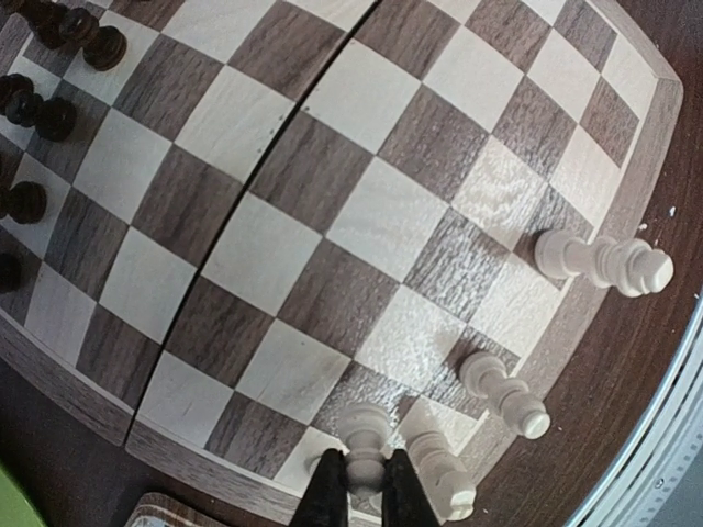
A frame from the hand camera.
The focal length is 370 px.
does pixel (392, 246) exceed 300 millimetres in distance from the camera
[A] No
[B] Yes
[A]
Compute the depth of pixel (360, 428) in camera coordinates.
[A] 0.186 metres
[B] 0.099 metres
[B]
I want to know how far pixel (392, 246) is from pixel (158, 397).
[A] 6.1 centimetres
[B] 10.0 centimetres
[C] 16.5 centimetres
[B]
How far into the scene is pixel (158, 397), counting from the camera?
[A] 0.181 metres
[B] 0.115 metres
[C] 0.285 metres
[B]
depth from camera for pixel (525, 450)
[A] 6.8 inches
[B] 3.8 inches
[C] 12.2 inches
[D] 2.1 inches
[A]
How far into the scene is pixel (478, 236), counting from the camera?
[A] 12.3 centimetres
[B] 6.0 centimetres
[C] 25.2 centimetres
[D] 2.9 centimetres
[A]
